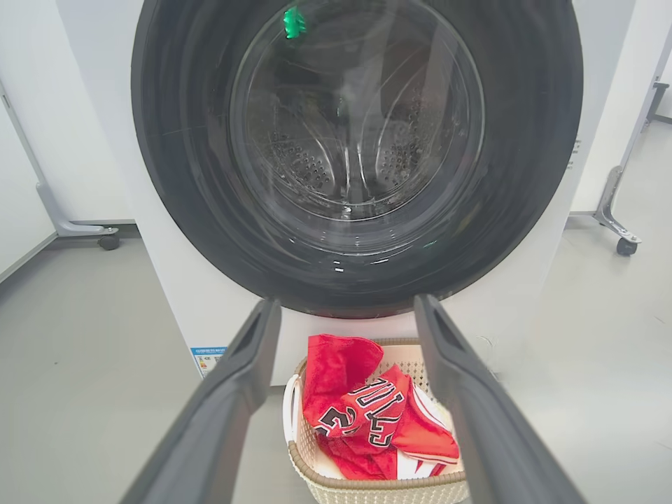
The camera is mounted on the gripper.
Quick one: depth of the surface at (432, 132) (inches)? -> 16.5 inches.
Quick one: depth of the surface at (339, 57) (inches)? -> 14.9 inches.
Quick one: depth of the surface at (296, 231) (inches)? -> 18.5 inches.
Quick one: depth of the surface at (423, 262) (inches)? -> 17.7 inches.
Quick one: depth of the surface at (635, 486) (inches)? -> 18.9 inches.
